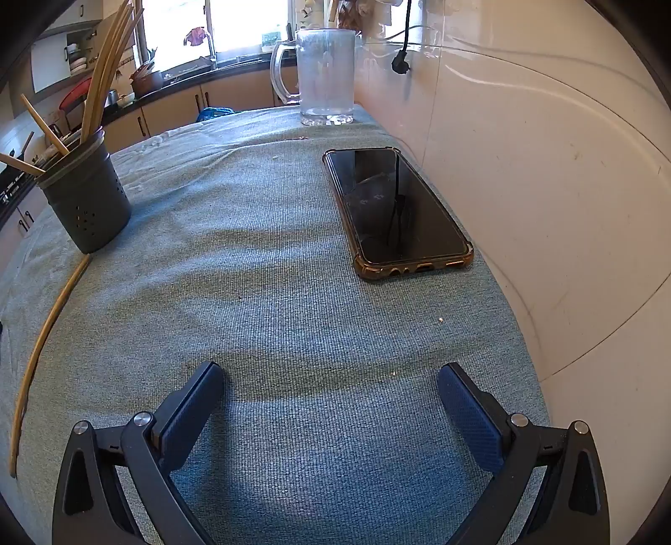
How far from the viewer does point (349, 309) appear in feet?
0.435

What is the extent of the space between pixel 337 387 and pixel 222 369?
0.055 metres

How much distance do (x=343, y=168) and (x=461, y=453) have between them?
0.219 m

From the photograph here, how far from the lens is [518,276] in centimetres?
26.1

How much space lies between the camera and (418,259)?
5.63 inches

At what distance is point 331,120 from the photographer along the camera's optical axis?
0.302 metres

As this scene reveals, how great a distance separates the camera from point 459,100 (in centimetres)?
27.8

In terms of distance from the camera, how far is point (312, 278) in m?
0.145

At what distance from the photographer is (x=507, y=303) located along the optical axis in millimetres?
132

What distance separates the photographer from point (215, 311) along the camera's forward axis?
13.1cm

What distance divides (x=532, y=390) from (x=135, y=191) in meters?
0.399

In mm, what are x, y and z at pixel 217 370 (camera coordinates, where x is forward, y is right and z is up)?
(104, -51, -37)

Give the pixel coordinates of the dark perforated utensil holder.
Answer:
[85,201]

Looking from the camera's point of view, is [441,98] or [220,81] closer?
[441,98]

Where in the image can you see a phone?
[396, 210]

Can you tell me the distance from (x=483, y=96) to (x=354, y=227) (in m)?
0.300

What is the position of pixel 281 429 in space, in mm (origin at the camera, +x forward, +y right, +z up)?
(96, -21, -60)

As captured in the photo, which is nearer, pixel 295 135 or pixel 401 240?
pixel 401 240

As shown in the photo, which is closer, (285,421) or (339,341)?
(285,421)

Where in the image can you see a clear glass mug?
(325,75)
